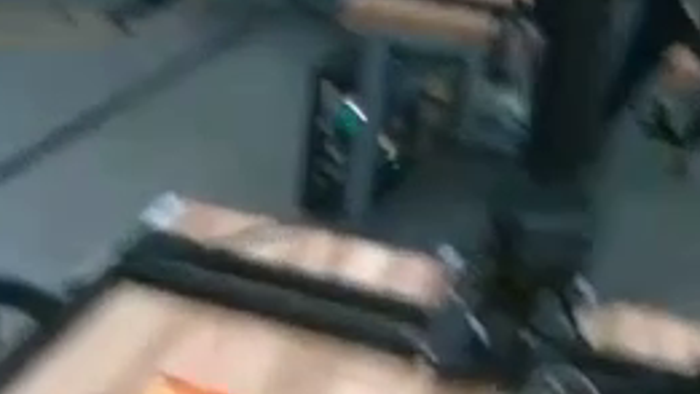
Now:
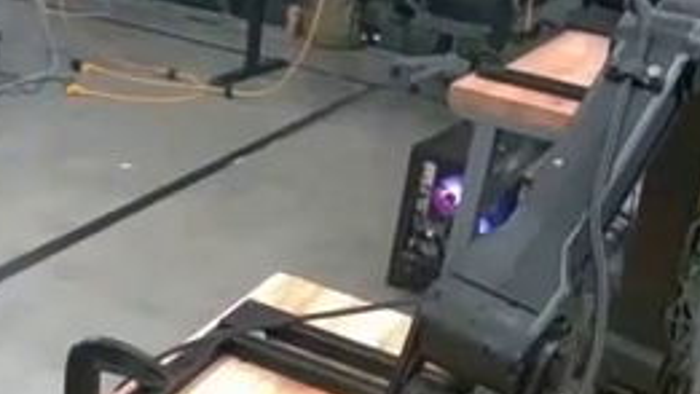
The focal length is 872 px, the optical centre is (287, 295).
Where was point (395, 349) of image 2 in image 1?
[304, 262]
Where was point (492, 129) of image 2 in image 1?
[386, 45]
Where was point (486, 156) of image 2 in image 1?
[383, 72]
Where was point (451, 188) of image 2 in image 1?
[353, 107]
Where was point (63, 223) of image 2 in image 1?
out of view
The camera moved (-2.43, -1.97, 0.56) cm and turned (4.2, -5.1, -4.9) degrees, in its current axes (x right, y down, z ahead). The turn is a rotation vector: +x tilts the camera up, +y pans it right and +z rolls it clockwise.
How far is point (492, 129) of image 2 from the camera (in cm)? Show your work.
Match in image 1: (386, 45)
Lens distortion: small
Without the rotation = (386, 45) rotated by (-4.2, 5.1, 4.9) degrees = (481, 122)
Disparity in x = 481 - 492 = -11 px
Pixels from centre = 481 - 287 = 194 px
Depth = (focal length * move right - pixels from centre * move ahead) / disparity = (872 * (-2.43) - 194 * 0.56) / (-11) = (-2118.96 - 108.64) / (-11) = -2227.6 / (-11) = 202.5 cm
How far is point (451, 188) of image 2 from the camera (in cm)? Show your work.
Match in image 1: (353, 107)
Lens distortion: small
Without the rotation = (353, 107) rotated by (-4.2, 5.1, 4.9) degrees = (444, 181)
Disparity in x = 444 - 451 = -7 px, too small to triangulate
Depth: about 263.6 cm
